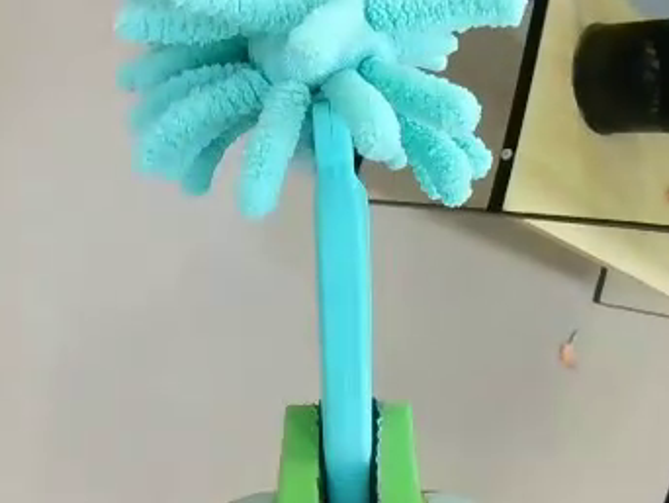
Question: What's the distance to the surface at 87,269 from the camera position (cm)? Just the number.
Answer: 44.0

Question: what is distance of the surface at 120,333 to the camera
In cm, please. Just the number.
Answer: 45.9

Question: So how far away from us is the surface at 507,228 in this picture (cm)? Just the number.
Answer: 68.1

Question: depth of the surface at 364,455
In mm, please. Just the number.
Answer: 126

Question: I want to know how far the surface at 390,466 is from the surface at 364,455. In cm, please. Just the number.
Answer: 0.5

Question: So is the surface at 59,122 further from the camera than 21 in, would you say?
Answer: No.

